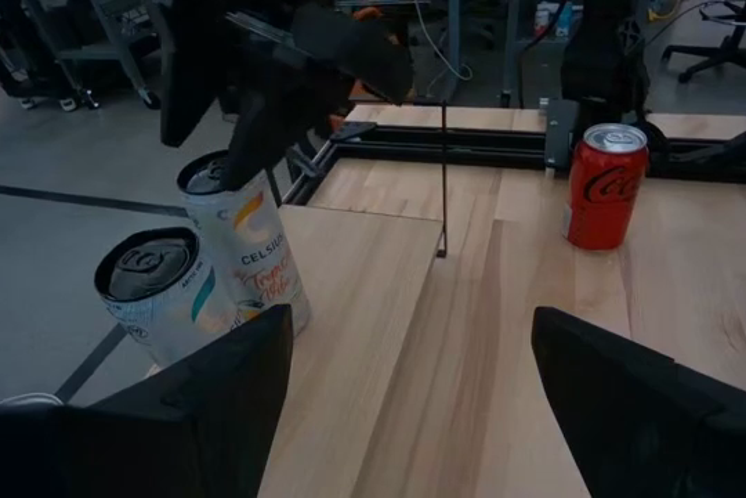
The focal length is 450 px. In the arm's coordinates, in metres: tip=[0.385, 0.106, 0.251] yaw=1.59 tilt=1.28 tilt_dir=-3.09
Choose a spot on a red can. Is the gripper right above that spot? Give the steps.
Red can: at (609, 163)
Going straight down, the gripper lands: below the picture
Gap right in the picture ≈ 0.182 m
Gap up in the picture ≈ 0.301 m
Picture right, in the arm's axes = (cos(yaw), sin(yaw)) = (cos(1.59), sin(1.59)) = (-0.019, 1.000)
Picture up, in the arm's axes = (-sin(yaw), cos(yaw)) = (-1.000, -0.019)
Move = gap right × picture right + gap up × picture up = 0.182 × (-0.019, 1.000) + 0.301 × (-1.000, -0.019) = (-0.304, 0.176) m
Goal = tip + move = (0.385, 0.106) + (-0.304, 0.176) = (0.081, 0.282) m
Length of the move = √((-0.304)² + 0.176²) = 0.351 m
Lined up (within 0.02 m)? 0.351 ≥ 0.02, so no
